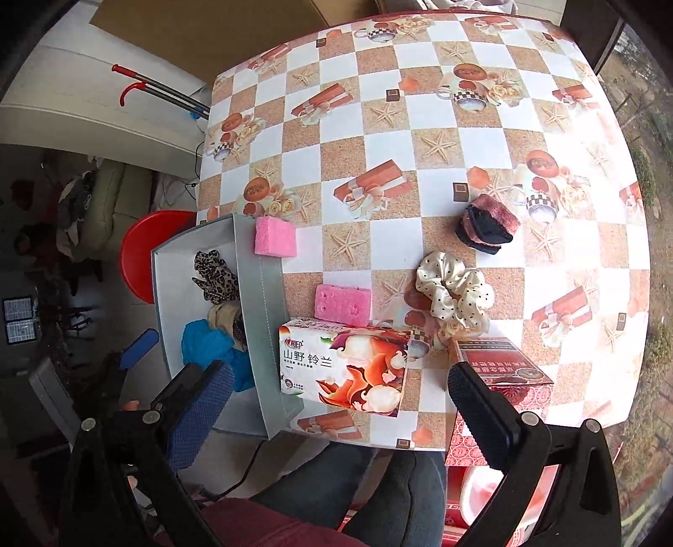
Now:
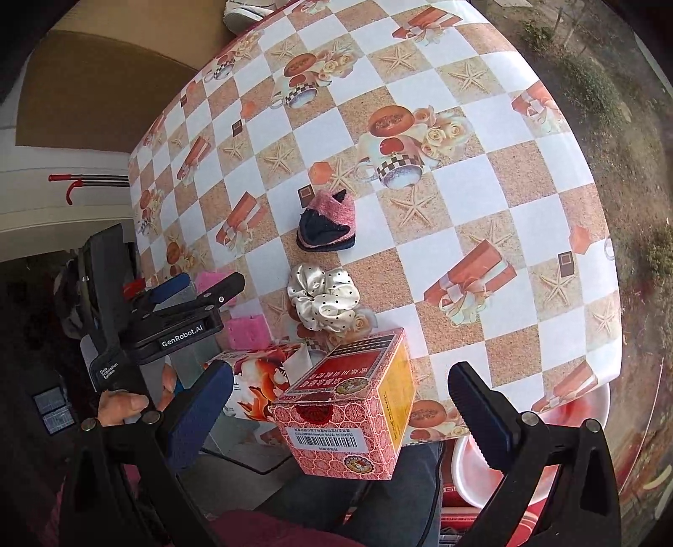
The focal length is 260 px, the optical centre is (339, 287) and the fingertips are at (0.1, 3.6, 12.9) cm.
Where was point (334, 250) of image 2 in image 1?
[480, 252]
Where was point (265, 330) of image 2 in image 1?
[368, 307]
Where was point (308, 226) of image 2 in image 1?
[480, 222]
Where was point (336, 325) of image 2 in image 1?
[472, 320]
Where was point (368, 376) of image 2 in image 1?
[537, 368]
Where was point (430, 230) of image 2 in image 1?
[551, 264]
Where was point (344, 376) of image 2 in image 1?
[511, 366]
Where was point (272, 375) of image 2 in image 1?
[390, 358]
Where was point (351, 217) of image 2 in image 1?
[516, 230]
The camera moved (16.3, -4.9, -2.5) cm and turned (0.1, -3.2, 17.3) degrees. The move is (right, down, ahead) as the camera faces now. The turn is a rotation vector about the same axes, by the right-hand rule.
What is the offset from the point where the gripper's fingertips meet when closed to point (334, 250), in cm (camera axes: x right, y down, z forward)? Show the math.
Same point in image 1: (480, 252)
Lens distortion: too large to triangulate
Estimated depth ≈ 29.7 cm
Right of the camera = (x - centre x) · depth / focal length = (334 - 339) · 29.7 / 260 = -0.6 cm
Down from the camera = (y - centre y) · depth / focal length = (250 - 287) · 29.7 / 260 = -4.2 cm
From the fingertips = (right, down, depth) - fingertips = (-0.6, -4.2, 29.7) - (0.1, 3.6, 12.9) = (-0.7, -7.8, 16.8) cm
Is that point where the fingertips would close? no
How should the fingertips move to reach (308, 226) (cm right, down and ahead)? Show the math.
Same point in image 1: (480, 222)
Lens distortion: too large to triangulate
Estimated depth ≈ 25.3 cm
Right of the camera ≈ -3.1 cm
Down from the camera ≈ -6.1 cm
From the fingertips = (right, down, depth) - fingertips = (-3.1, -6.1, 25.3) - (0.1, 3.6, 12.9) = (-3.2, -9.7, 12.4) cm
Is that point where the fingertips would close? no
